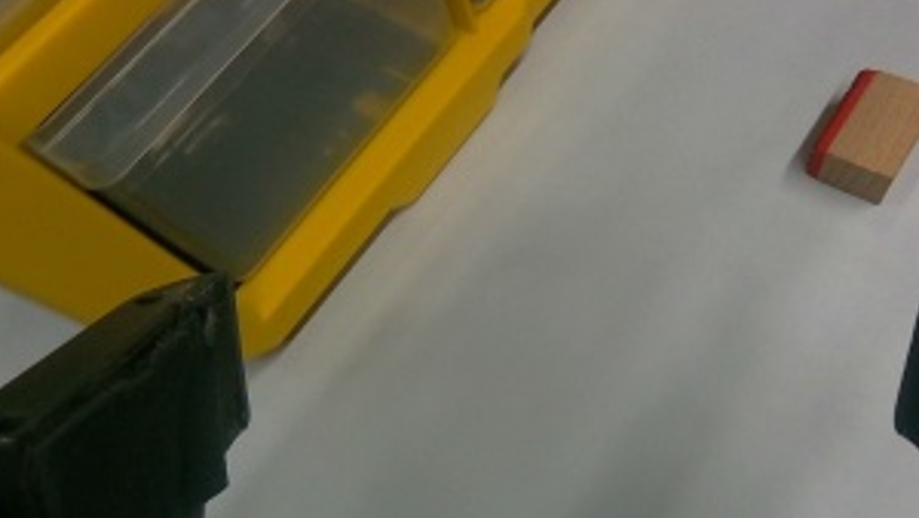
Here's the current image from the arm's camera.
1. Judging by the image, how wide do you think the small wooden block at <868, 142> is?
0.023 metres.
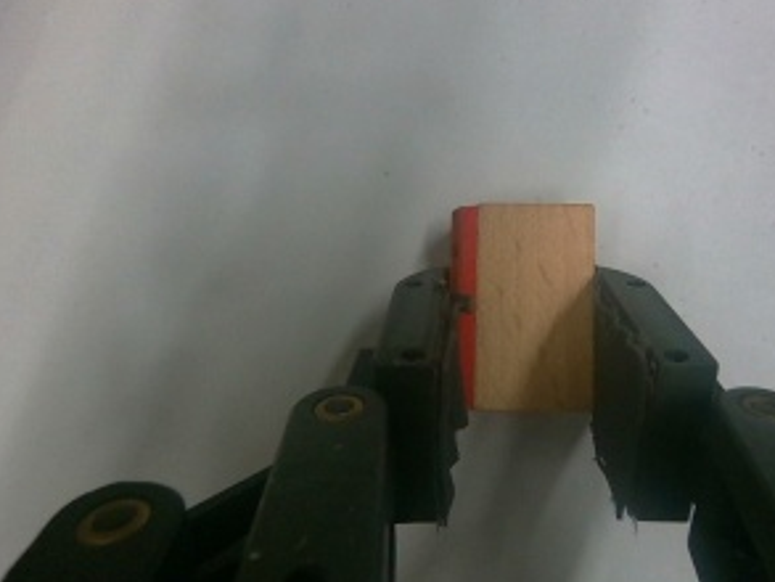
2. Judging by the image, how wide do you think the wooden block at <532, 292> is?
0.017 metres.
